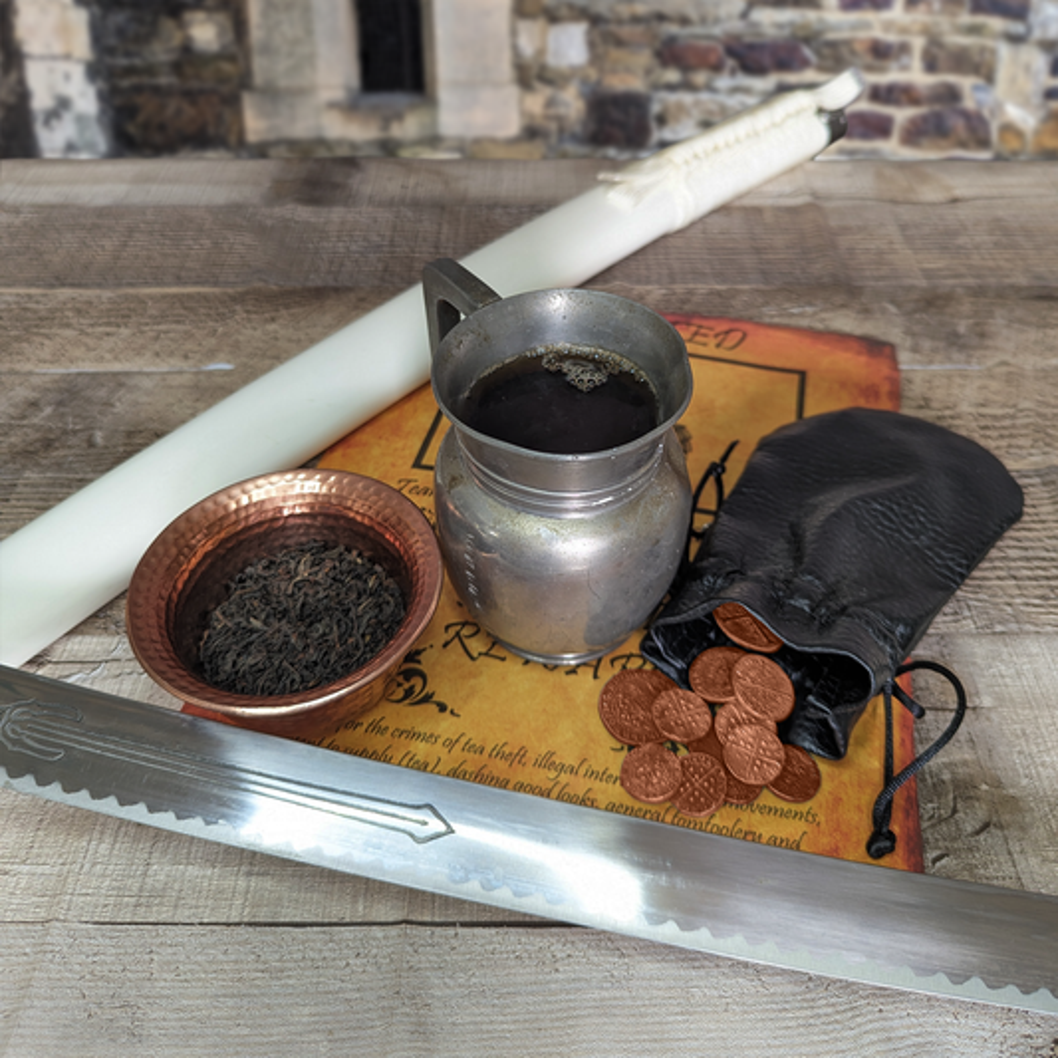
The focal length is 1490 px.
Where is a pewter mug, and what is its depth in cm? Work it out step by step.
Pixel: (554, 507)
Edges: (527, 296), (586, 658)
Apparent span = sqrt((586 - 527)^2 + (658 - 296)^2) = 367 px
Real span ≈ 11.9 cm
Distance = focal length * real span / apparent span = 1490 * 11.9 / 367 = 48.3 cm
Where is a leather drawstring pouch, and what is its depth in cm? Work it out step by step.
Pixel: (844, 568)
Edges: (781, 735), (924, 421)
Apparent span = sqrt((924 - 781)^2 + (735 - 421)^2) = 345 px
Real span ≈ 12.5 cm
Distance = focal length * real span / apparent span = 1490 * 12.5 / 345 = 54.0 cm
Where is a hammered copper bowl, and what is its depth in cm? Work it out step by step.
Pixel: (251, 538)
Edges: (132, 642), (433, 534)
Apparent span = sqrt((433 - 132)^2 + (642 - 534)^2) = 320 px
Real span ≈ 10.9 cm
Distance = focal length * real span / apparent span = 1490 * 10.9 / 320 = 50.8 cm
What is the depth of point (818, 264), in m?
0.719
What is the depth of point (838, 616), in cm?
51.3
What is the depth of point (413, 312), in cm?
62.8
